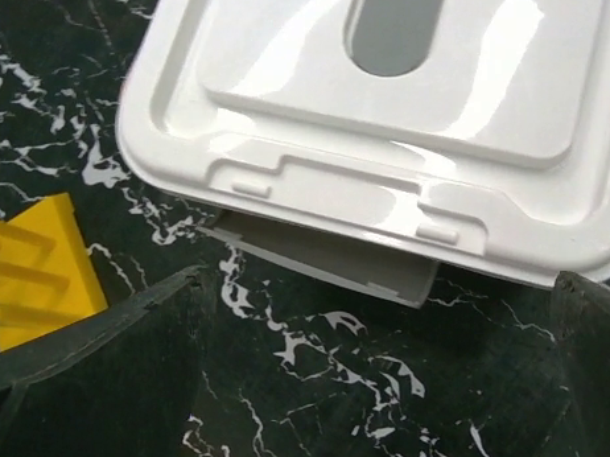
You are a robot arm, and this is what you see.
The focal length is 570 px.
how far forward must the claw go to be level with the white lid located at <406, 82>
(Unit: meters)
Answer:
0.095 meters.
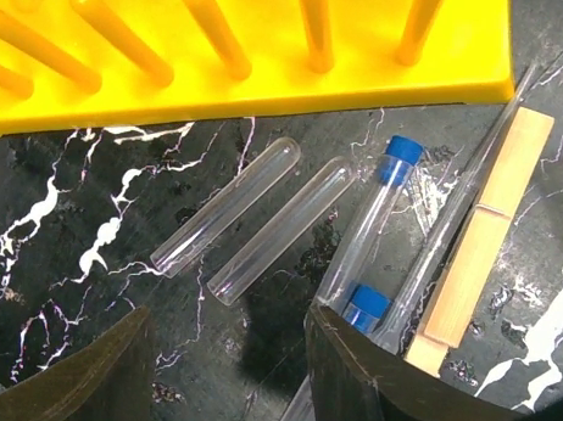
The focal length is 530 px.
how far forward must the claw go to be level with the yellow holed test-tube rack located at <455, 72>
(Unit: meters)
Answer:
0.081 meters.
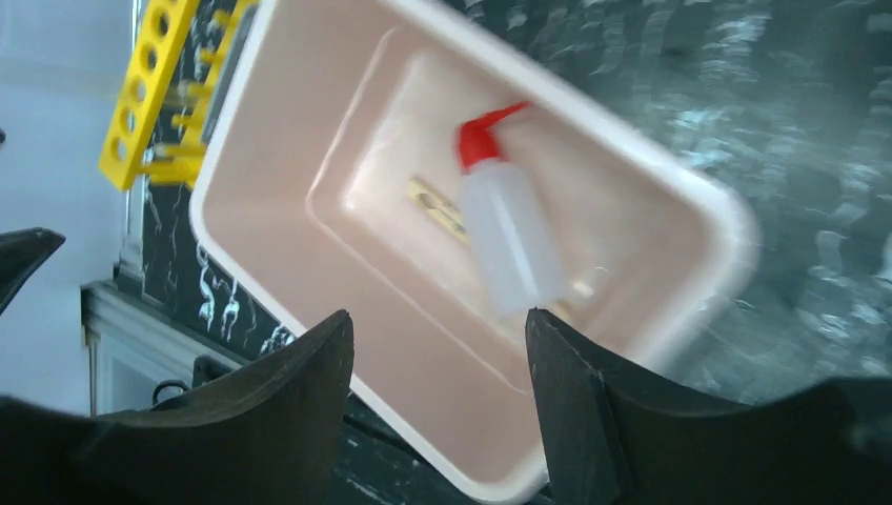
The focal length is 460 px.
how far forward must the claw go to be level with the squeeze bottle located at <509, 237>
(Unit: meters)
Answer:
0.136 meters.
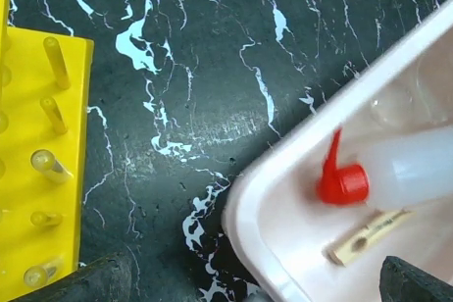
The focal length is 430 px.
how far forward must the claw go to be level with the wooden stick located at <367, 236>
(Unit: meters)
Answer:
0.142 meters.
